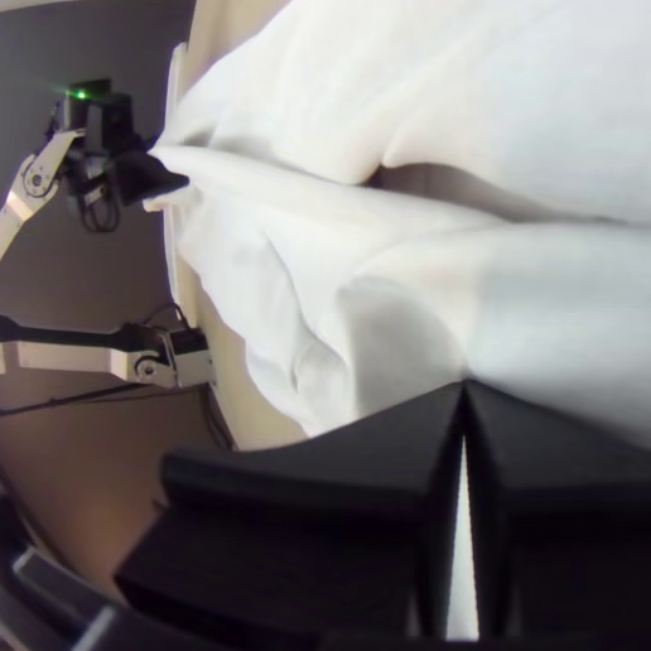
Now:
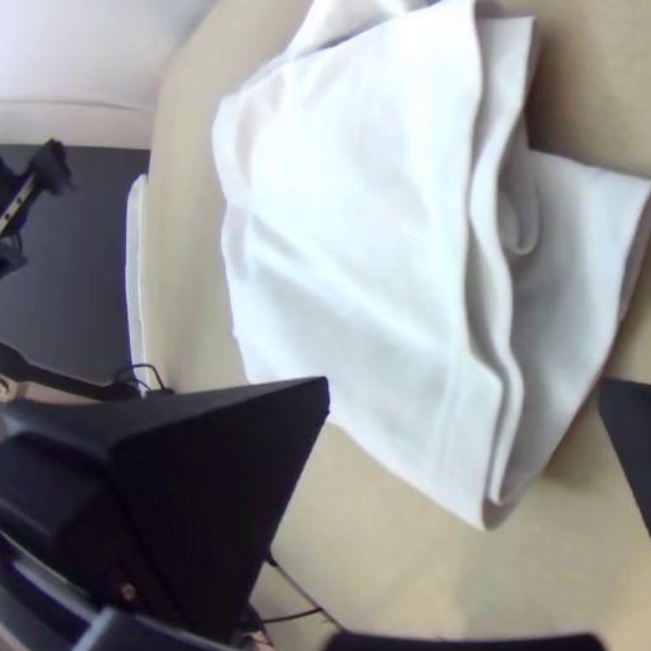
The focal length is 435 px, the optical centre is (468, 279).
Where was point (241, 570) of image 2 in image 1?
on the gripper
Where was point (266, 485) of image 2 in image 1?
on the gripper
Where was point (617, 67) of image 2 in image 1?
out of view
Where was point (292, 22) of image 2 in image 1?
out of view
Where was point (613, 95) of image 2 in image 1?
out of view
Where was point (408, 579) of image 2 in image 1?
out of view
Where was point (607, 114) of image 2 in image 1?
out of view
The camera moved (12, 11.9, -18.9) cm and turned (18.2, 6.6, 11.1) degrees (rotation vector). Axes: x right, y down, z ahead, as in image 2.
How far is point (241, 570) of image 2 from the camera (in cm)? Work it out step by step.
Match in image 1: it moves with the camera, so can't triangulate
Estimated depth ≈ 6.0 cm
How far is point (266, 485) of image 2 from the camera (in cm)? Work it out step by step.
Match in image 1: it moves with the camera, so can't triangulate
Estimated depth ≈ 7.2 cm
